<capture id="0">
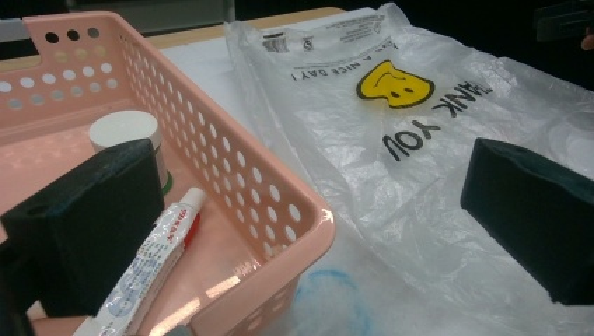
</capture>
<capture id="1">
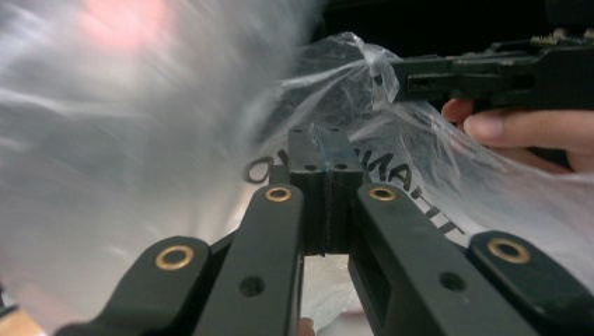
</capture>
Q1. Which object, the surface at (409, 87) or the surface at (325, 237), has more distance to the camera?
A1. surface at (409, 87)

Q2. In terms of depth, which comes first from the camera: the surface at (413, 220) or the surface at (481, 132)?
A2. surface at (413, 220)

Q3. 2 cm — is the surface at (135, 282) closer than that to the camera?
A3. no

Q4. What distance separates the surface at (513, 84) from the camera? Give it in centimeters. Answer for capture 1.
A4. 15

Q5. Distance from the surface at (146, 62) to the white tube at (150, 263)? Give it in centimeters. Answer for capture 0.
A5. 15

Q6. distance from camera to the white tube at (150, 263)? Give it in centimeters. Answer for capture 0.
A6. 17

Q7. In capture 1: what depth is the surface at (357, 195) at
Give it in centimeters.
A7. 8

